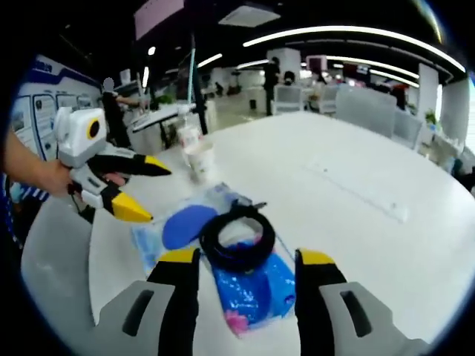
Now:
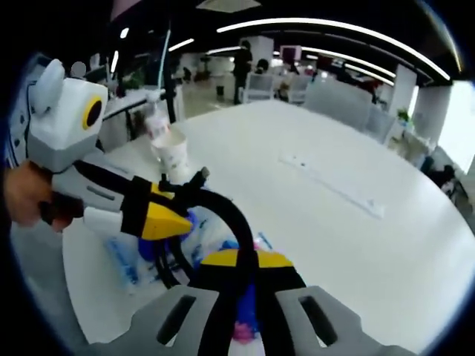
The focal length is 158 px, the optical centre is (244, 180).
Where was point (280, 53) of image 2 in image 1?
[307, 63]
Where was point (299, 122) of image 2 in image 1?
[325, 131]
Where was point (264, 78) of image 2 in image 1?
[292, 90]
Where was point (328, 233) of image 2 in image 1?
[345, 236]
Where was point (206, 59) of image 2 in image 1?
[237, 74]
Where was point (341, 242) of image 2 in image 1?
[358, 245]
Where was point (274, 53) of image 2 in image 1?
[302, 65]
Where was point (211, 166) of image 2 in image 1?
[237, 172]
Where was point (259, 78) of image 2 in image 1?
[287, 90]
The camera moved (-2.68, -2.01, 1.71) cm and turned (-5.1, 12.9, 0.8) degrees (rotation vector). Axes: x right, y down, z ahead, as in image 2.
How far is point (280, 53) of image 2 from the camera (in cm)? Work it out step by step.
Match in image 1: (307, 63)
Lens distortion: too large to triangulate
Depth by eye: about 250.2 cm
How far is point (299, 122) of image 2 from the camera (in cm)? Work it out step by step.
Match in image 1: (325, 131)
Lens distortion: too large to triangulate
Depth by eye: about 60.7 cm
